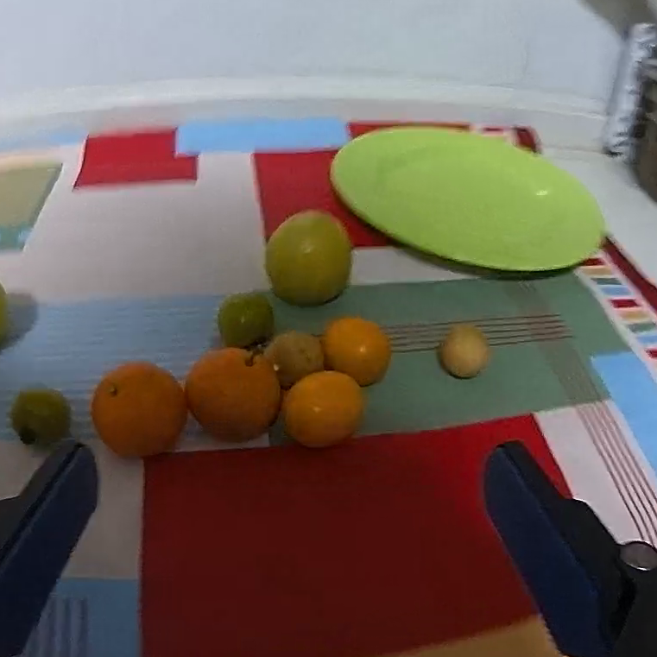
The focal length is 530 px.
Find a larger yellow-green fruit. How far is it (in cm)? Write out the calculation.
Pixel: (306, 257)
Edges: (308, 210), (308, 306)
Apparent size = 306 − 210 = 96 px
Actual size ≈ 5.3 cm
Distance = focal length × actual size / apparent size = 530 × 5.3 / 96 = 29.3 cm
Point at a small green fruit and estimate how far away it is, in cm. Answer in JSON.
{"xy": [39, 415], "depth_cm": 20.6}
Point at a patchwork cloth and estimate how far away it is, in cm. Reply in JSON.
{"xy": [326, 545], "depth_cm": 19.2}
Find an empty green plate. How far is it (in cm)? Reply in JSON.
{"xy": [466, 199], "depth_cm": 40.6}
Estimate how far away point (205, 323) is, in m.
0.289
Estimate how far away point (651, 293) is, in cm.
32.7
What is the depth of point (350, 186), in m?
0.383
